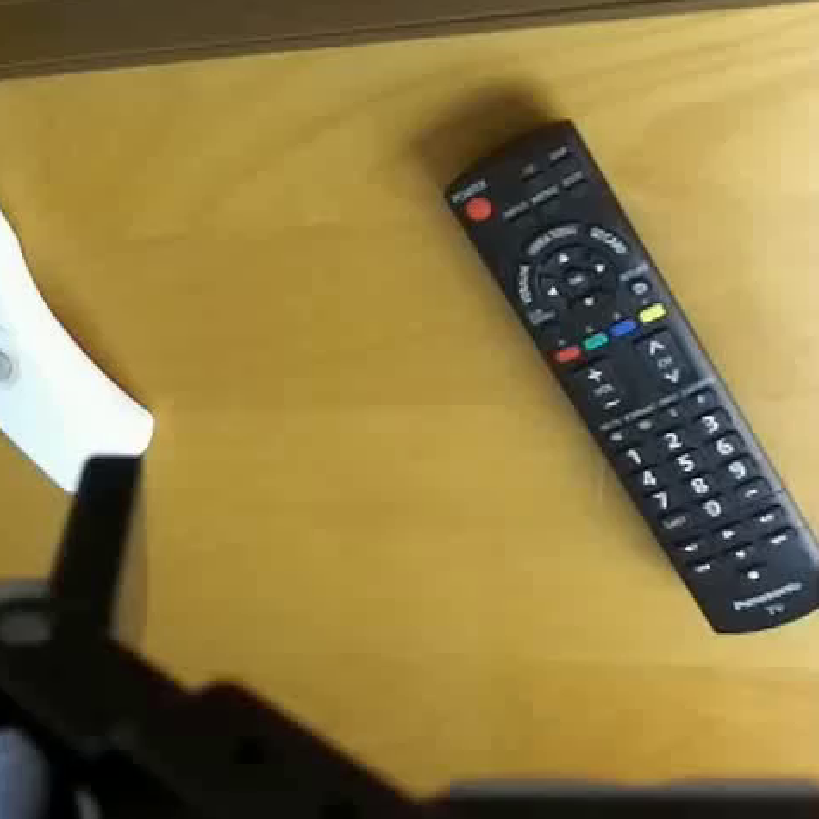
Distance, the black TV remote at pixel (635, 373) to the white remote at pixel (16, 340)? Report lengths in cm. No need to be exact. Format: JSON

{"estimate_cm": 23}

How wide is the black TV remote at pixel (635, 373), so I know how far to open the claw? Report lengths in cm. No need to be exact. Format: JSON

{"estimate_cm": 5}

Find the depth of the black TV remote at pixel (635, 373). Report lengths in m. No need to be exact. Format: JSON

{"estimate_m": 0.46}

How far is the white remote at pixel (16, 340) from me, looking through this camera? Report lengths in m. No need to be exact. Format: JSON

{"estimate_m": 0.49}

